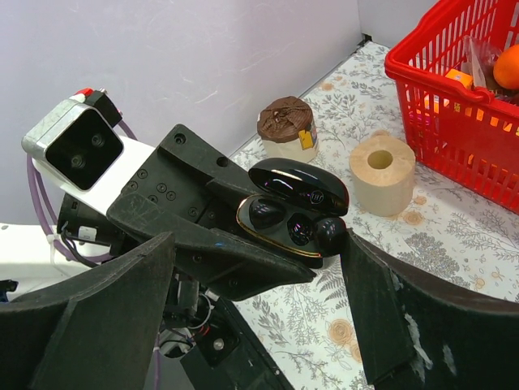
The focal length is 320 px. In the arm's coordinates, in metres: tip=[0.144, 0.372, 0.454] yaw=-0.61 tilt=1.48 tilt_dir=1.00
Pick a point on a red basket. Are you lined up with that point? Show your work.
Red basket: pixel (465, 137)
Where the gripper would land if lowered straight down: (266, 251)
Error right in the image ≈ 0.212 m
Error up in the image ≈ 0.269 m
Image right, in the arm's axes = (cos(yaw), sin(yaw)) = (cos(-0.61), sin(-0.61)) = (0.820, -0.573)
Image up, in the arm's axes = (-sin(yaw), cos(yaw)) = (0.573, 0.820)
Move = error right * image right + error up * image up = 0.212 * (0.820, -0.573) + 0.269 * (0.573, 0.820) = (0.328, 0.099) m
New position = tip + move = (0.144, 0.372) + (0.328, 0.099) = (0.472, 0.471) m
Length of the move = sqrt(0.328^2 + 0.099^2) = 0.343 m
Lined up (within 0.02 m)? 0.343 >= 0.02, so no
